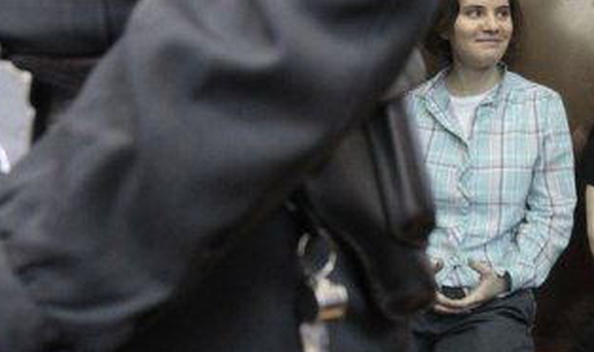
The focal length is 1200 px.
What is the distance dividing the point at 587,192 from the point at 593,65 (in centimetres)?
29

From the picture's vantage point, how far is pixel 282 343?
0.55 m

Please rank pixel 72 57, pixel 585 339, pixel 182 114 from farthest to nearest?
pixel 585 339 > pixel 72 57 > pixel 182 114

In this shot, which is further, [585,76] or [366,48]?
[585,76]

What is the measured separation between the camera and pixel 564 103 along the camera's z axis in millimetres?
2379

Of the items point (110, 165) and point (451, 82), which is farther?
point (451, 82)

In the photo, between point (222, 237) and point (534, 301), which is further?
point (534, 301)

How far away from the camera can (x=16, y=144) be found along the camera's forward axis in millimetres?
545

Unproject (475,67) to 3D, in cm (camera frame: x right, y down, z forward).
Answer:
(35, -22, 237)

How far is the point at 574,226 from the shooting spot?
2.25 m

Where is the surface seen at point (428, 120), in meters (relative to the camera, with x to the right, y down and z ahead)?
(0.26, -0.11, 2.34)

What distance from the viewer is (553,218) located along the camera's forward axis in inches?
89.0

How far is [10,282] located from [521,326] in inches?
71.7

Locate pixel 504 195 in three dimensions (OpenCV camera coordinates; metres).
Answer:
(0.40, 0.04, 2.28)

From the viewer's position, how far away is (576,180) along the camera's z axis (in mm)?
2280

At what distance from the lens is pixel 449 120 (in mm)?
2333

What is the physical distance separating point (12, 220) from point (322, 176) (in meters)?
0.14

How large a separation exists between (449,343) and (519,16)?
0.71 metres

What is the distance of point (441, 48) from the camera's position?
7.79 feet

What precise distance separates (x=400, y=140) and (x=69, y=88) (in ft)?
0.51

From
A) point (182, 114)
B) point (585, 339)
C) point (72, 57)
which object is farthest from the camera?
point (585, 339)

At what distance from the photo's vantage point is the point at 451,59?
2.37 m

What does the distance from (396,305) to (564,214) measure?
1.74 meters
